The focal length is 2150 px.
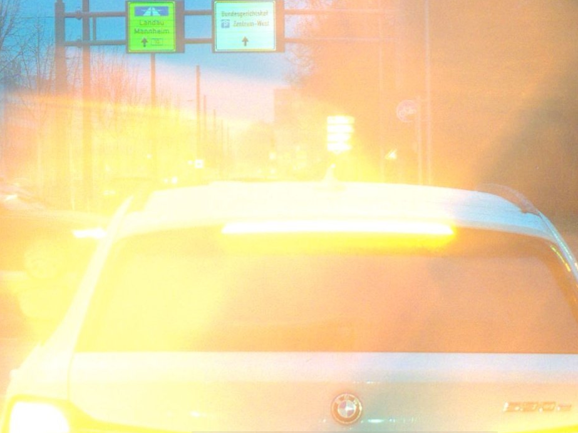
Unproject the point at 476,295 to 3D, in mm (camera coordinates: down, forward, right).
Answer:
(181, 4949, 432)

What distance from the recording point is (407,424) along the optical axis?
16.2ft

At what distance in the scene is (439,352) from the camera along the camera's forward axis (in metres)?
4.92

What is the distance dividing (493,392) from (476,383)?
0.04 meters

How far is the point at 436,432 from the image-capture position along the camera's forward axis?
16.1 feet

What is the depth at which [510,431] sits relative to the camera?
491 cm

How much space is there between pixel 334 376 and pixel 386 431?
17 cm

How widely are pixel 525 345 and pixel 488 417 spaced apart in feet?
0.63

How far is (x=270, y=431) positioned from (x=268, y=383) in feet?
0.36

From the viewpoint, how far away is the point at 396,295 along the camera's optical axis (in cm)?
495

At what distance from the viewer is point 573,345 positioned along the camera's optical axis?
496 centimetres

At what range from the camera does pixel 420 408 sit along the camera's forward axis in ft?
16.1

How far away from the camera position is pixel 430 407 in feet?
16.1

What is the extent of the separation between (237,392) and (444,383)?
48cm

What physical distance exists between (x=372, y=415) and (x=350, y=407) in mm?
53

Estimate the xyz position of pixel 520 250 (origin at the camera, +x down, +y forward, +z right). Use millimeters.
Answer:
(81, 5173, 557)

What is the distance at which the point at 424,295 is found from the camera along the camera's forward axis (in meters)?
4.95

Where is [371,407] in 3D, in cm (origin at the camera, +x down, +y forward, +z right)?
(43, 490, 19)
